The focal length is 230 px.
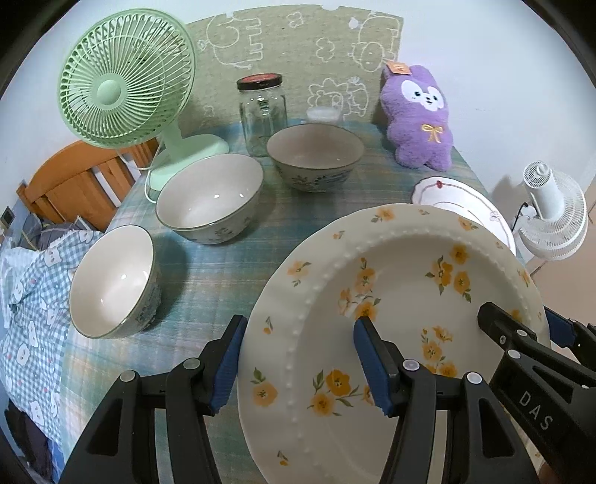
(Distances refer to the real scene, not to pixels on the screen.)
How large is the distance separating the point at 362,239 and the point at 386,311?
46 mm

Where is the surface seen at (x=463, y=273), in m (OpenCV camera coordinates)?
(0.110, 0.009, 0.126)

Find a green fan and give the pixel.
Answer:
(123, 85)

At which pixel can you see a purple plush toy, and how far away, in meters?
[421, 118], 0.291 meters

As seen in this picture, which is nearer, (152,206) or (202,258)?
(202,258)

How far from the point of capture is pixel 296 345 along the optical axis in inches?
3.90

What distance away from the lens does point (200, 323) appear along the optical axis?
21.2cm

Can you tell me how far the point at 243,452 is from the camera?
14.3 cm

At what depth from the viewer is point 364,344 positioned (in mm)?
96

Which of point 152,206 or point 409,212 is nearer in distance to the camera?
point 409,212

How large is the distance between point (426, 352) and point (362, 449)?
67mm

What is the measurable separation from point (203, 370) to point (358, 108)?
0.514m

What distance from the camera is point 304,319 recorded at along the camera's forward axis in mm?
105

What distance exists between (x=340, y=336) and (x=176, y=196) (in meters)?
0.238

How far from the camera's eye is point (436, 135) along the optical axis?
29.9 centimetres

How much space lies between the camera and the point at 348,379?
0.108 m

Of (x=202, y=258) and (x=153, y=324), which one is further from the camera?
(x=202, y=258)

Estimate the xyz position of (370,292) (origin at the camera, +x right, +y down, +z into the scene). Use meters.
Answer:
(0.041, 0.019, 0.130)

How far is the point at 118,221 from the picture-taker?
0.302 meters

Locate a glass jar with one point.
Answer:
(263, 111)
